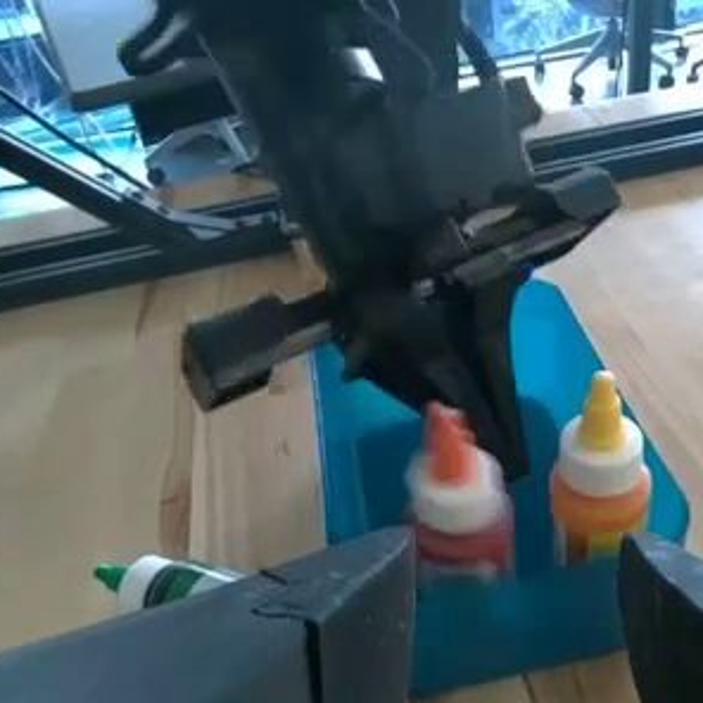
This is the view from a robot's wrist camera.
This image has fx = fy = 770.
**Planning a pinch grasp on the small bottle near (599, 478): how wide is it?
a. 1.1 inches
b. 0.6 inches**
a

